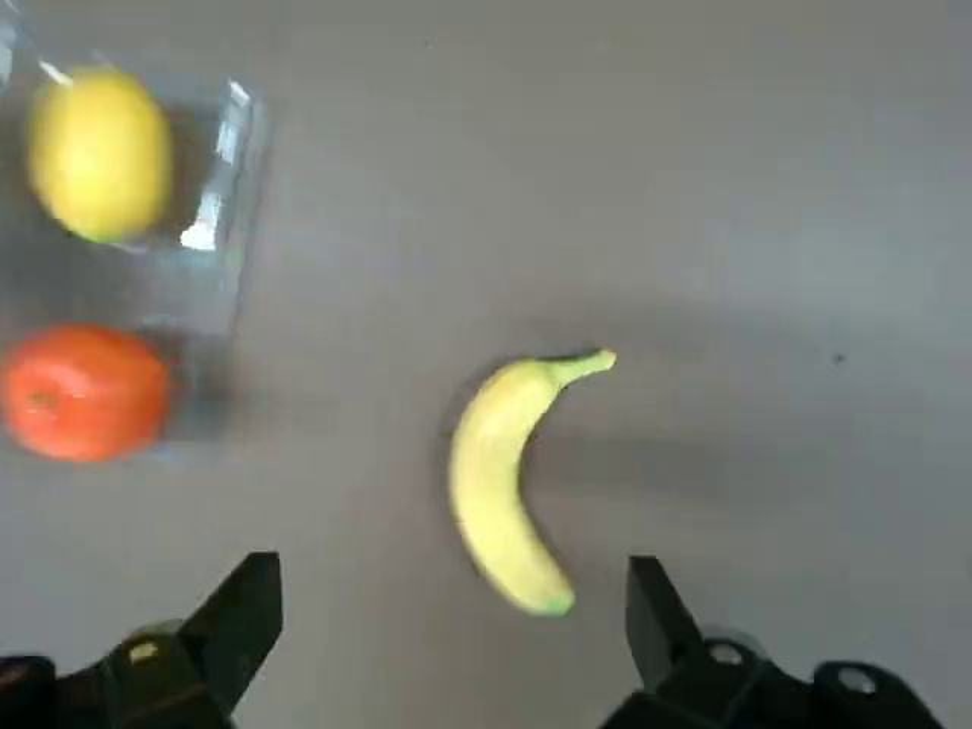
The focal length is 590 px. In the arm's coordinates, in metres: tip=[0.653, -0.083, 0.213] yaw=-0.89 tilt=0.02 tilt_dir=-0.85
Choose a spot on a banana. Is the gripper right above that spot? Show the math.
Banana: at (514, 398)
Going straight down, the gripper lands at: (472, 417)
Gap right in the picture ≈ 0.024 m
Gap up in the picture ≈ 0.013 m
Picture right, in the arm's axes = (cos(yaw), sin(yaw)) = (cos(-0.89), sin(-0.89)) = (0.629, -0.777)
Picture up, in the arm's axes = (-sin(yaw), cos(yaw)) = (0.777, 0.629)
Move = gap right × picture right + gap up × picture up = 0.024 × (0.629, -0.777) + 0.013 × (0.777, 0.629) = (0.025, -0.010) m
New position = tip + move = (0.653, -0.083) + (0.025, -0.010) = (0.678, -0.093) m
Length of the move = √(0.025² + (-0.010)²) = 0.027 m
Lined up (within 0.02 m)? 0.027 ≥ 0.02, so no
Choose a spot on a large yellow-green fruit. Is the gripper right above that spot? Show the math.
Large yellow-green fruit: at (99, 155)
Going straight down, the gripper lands at: (472, 417)
Gap right in the picture ≈ -0.175 m
Gap up in the picture ≈ 0.138 m
Picture right, in the arm's axes = (cos(yaw), sin(yaw)) = (cos(-0.89), sin(-0.89)) = (0.629, -0.777)
Picture up, in the arm's axes = (-sin(yaw), cos(yaw)) = (0.777, 0.629)
Move = gap right × picture right + gap up × picture up = -0.175 × (0.629, -0.777) + 0.138 × (0.777, 0.629) = (-0.003, 0.223) m
New position = tip + move = (0.653, -0.083) + (-0.003, 0.223) = (0.650, 0.140) m
Length of the move = √((-0.003)² + 0.223²) = 0.223 m
Lined up (within 0.02 m)? 0.223 ≥ 0.02, so no
